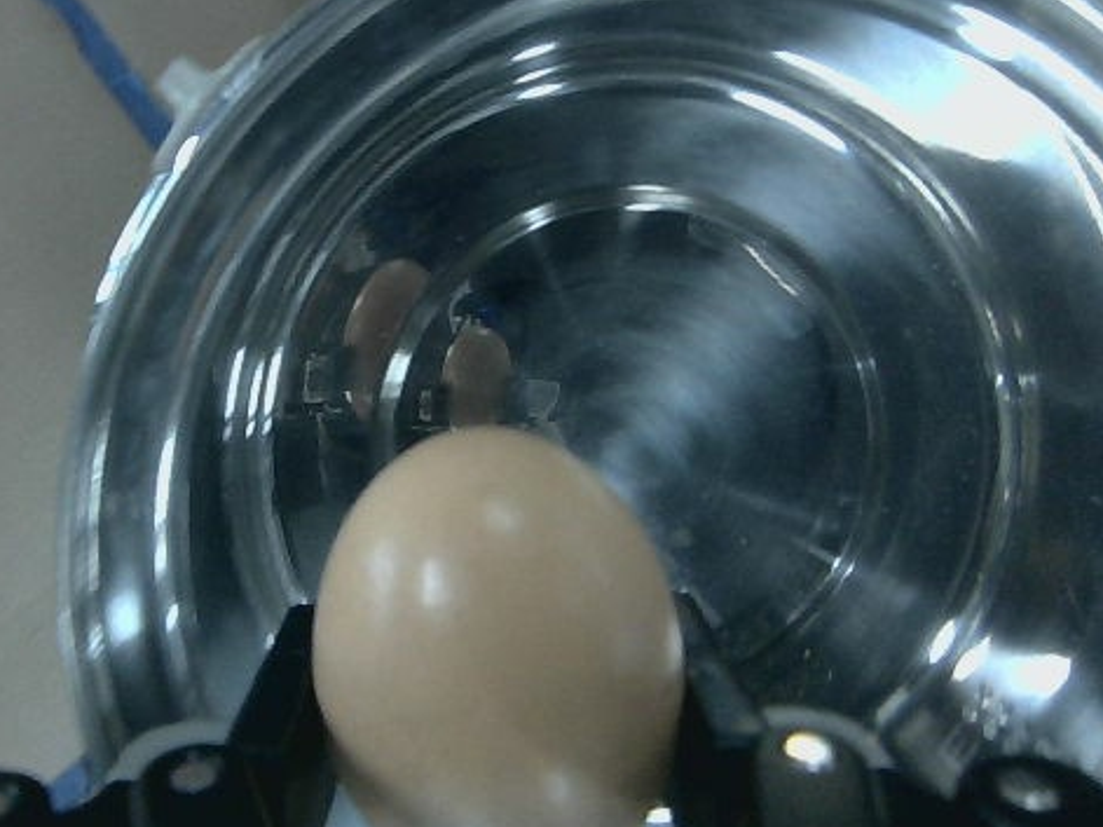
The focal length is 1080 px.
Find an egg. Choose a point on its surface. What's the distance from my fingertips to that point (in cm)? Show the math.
Where the fingertips would meet: pixel (483, 664), depth ≈ 16.0 cm
Egg: pixel (499, 659), depth ≈ 12.6 cm
Ahead = object depth - fingertip depth = 12.6 - 16.0 = -3.4 cm
Right of the fingertips ≈ -0.1 cm
Down from the fingertips ≈ -1.3 cm
Distance = sqrt(ahead^2 + right^2 + down^2) = sqrt((-3.4)^2 + (-0.1)^2 + (-1.3)^2) = 3.6 cm
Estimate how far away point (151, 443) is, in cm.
20.8
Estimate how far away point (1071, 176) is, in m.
0.209
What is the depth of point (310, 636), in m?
0.144
